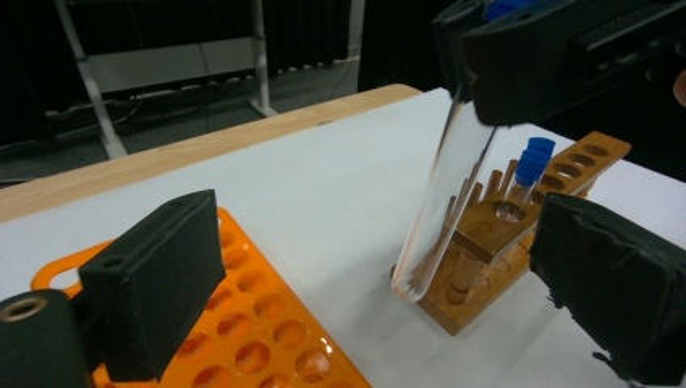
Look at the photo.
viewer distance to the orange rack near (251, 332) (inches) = 7.6
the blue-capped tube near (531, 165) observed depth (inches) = 8.4
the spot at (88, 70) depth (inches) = 53.2
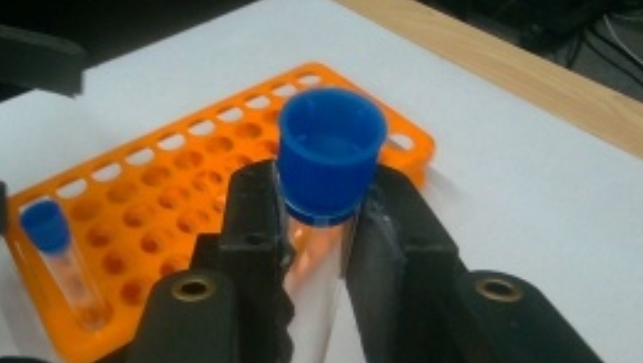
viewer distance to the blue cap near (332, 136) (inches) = 2.9
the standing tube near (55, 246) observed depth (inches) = 7.7
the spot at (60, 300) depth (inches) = 9.7
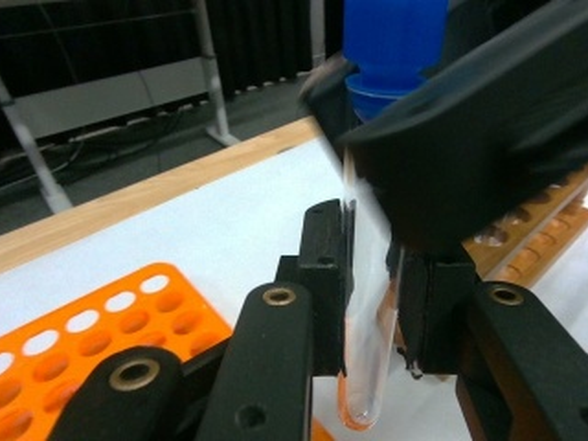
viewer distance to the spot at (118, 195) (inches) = 19.3
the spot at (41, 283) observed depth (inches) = 13.7
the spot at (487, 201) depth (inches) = 2.3
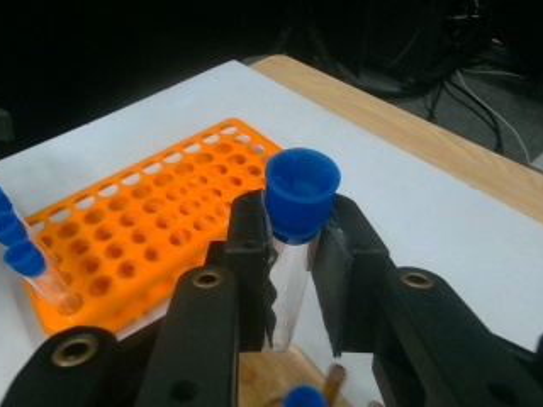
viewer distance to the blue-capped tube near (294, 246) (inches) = 3.2
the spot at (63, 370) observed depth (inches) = 2.0
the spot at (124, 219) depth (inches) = 12.0
